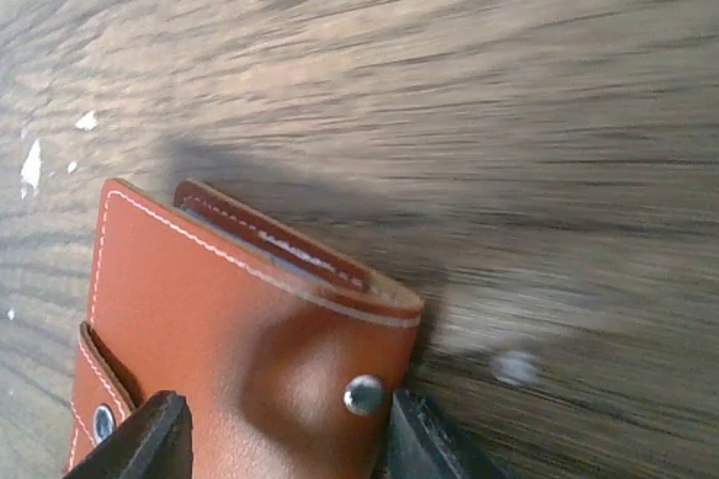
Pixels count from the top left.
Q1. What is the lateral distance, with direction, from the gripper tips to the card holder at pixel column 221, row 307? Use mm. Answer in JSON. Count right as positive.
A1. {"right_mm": -13}

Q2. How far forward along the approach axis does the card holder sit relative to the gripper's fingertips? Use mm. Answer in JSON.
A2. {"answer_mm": 16}

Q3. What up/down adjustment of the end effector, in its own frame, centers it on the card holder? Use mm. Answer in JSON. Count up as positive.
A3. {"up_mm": 13}

